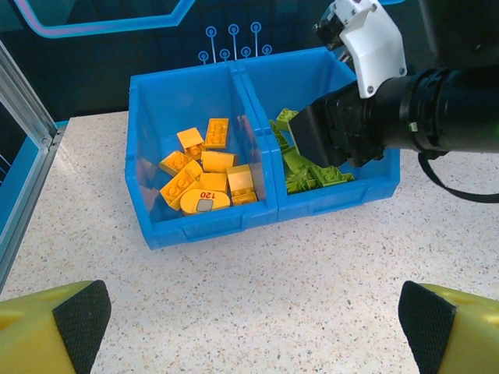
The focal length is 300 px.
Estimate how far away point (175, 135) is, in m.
0.503
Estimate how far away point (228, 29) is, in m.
0.496
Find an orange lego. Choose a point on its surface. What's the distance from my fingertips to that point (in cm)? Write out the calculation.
Where the fingertips would meet: at (253, 298), depth ≈ 9.3 cm
Orange lego: at (191, 139), depth ≈ 45.6 cm
Forward = object depth - fingertip depth = 45.6 - 9.3 = 36.3 cm
Right of the fingertips ≈ -8.8 cm
Down from the fingertips ≈ -10.4 cm
Straight-line distance = √(forward² + right² + down²) = √(36.3² + (-8.8)² + (-10.4)²) = 38.8 cm
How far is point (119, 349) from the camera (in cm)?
30.9
